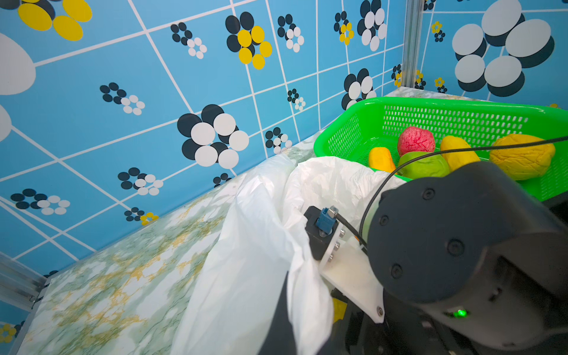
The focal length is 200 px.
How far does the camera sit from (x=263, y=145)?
1.934 ft

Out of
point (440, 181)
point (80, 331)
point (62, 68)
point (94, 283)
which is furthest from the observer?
point (94, 283)

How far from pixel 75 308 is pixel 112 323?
0.10 metres

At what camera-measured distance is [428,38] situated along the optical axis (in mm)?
665

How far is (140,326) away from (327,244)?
1.115 ft

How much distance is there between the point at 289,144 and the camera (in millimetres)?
635

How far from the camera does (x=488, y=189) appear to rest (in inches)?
2.90

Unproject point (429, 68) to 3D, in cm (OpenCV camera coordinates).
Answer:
(47.1, -31.6, 70.3)

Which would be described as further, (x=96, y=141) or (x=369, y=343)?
(x=96, y=141)

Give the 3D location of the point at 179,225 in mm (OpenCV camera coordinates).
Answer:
(-266, 128, 450)

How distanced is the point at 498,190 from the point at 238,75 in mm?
514

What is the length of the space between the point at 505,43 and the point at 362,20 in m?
0.38

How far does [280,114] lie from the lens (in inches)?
22.90

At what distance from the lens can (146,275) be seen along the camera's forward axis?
367 mm

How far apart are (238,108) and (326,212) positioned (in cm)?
42.5

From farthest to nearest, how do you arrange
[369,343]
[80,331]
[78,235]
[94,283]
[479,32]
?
[479,32] → [78,235] → [94,283] → [80,331] → [369,343]

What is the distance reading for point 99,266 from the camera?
16.01 inches

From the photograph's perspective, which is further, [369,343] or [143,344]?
[143,344]

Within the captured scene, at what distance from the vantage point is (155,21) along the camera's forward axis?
1.234ft

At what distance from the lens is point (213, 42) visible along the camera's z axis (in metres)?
0.43

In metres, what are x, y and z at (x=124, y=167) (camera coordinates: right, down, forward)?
(-0.382, 0.006, 0.440)

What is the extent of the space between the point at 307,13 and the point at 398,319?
59.5cm

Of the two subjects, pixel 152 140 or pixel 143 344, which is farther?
pixel 152 140
